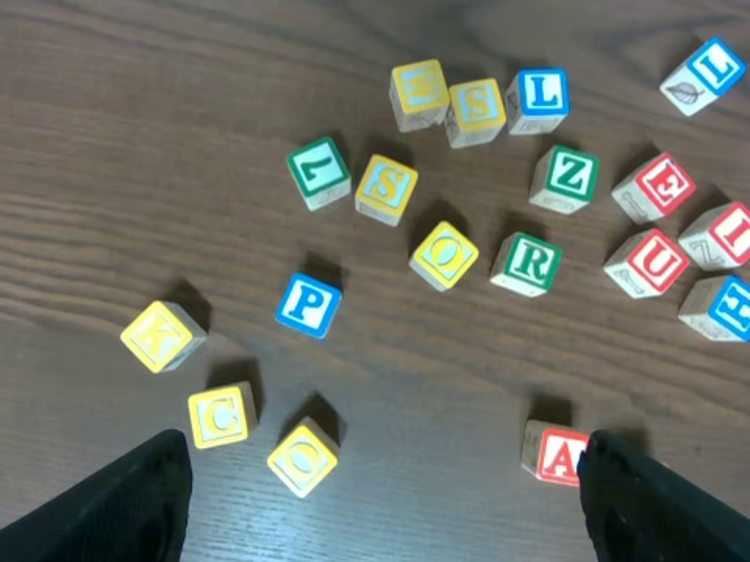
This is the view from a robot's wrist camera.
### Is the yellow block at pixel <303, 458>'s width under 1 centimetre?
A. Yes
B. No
B

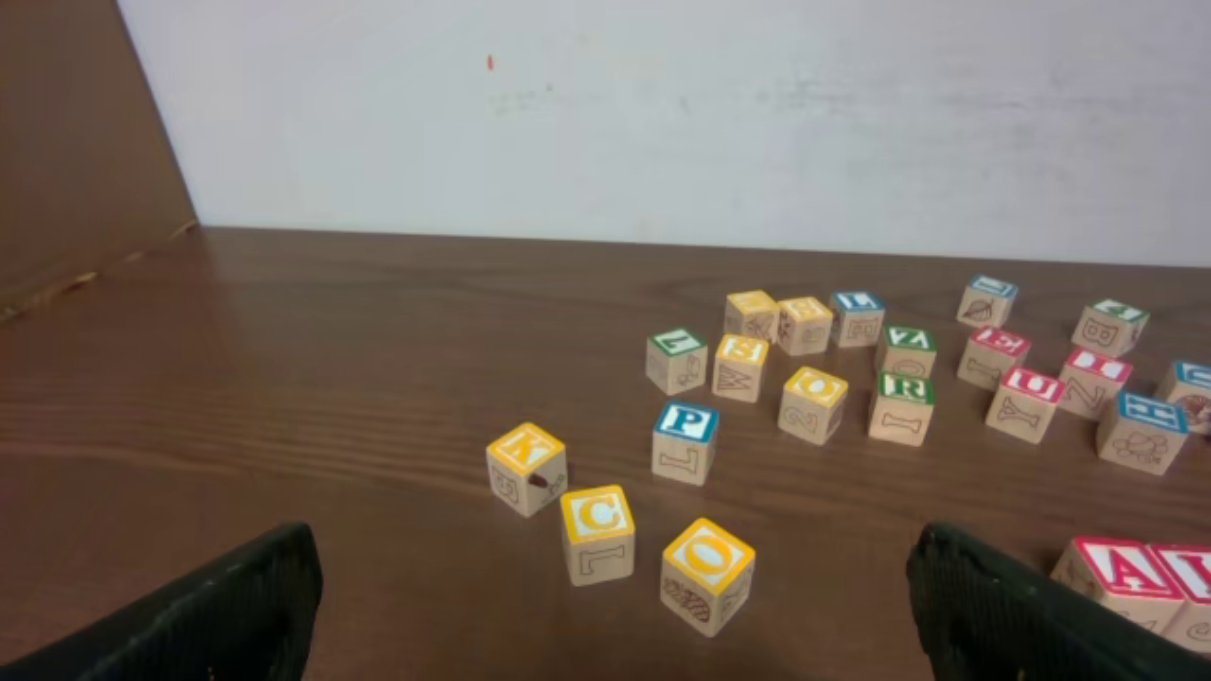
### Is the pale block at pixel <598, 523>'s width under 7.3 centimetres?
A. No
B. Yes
B

